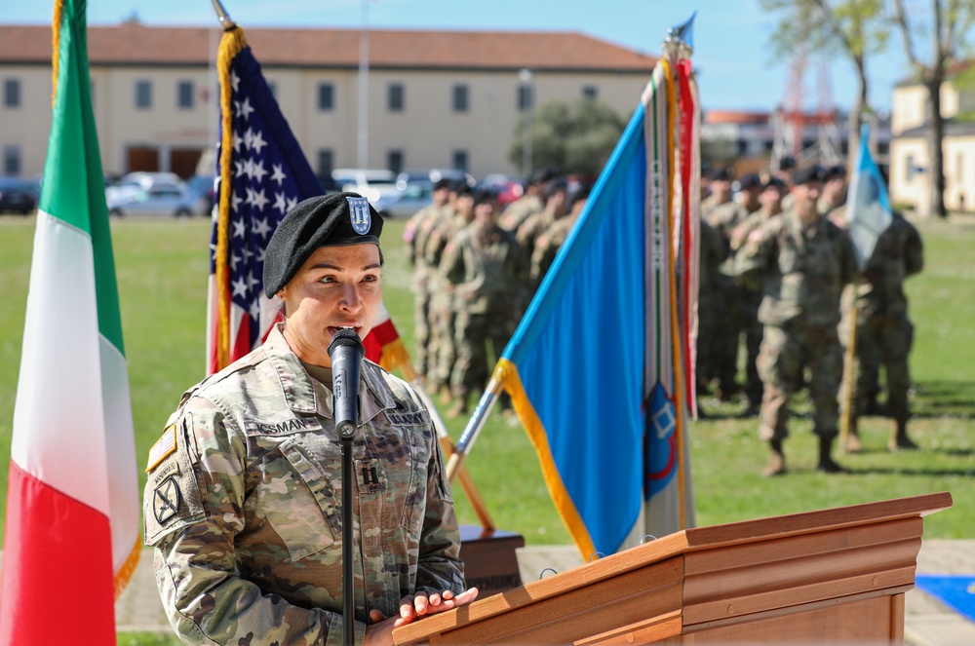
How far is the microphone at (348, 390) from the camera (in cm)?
232.0
